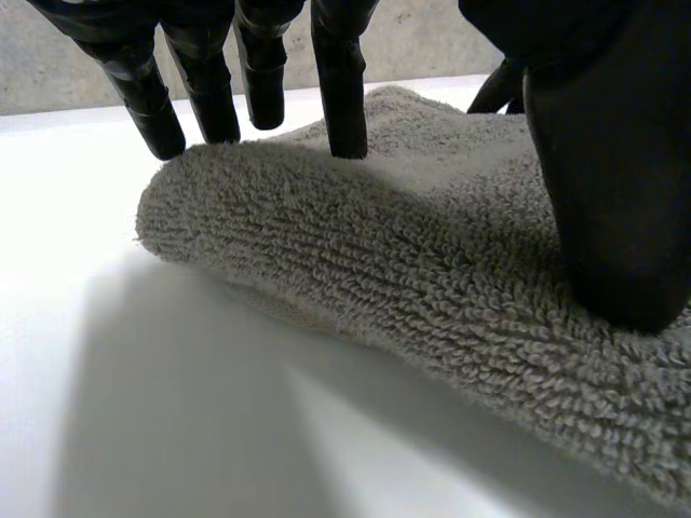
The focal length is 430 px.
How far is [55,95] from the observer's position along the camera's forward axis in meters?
0.571

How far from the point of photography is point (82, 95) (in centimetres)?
58.5

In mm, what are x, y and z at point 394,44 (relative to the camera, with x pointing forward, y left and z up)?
(774, -88, 400)

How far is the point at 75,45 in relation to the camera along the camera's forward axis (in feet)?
1.835

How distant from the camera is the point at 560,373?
0.091 m

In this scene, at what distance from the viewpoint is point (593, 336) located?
0.093m

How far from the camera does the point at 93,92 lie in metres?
0.590

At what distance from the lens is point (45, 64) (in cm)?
55.3

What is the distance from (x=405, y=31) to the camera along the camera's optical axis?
77.3 cm

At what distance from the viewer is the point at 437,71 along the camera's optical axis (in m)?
0.843
